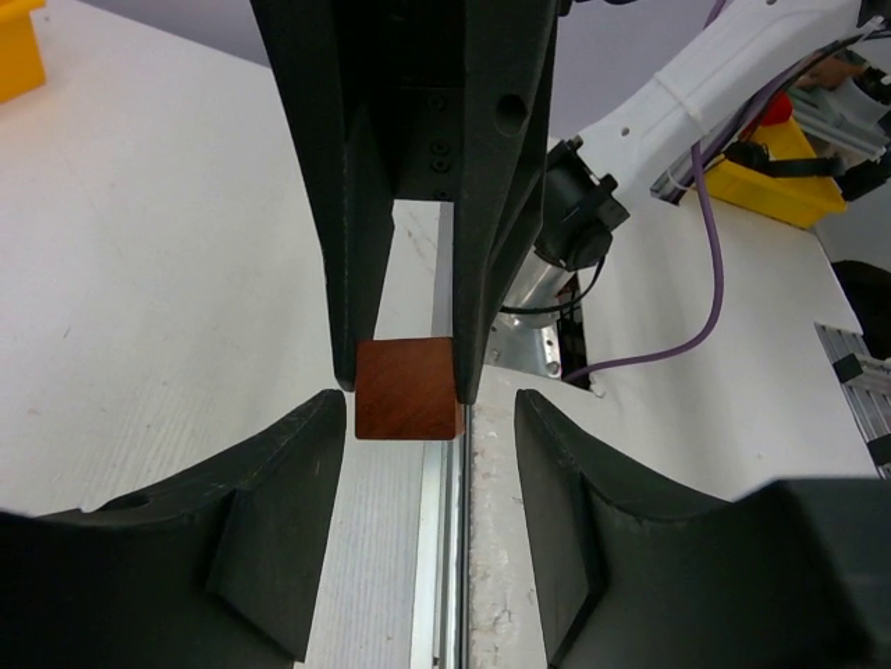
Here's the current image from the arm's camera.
Width of the reddish-brown block at (407, 397) please. Answer: 3.2 centimeters
What's the depth to the reddish-brown block at (407, 397)? Answer: 17.4 centimeters
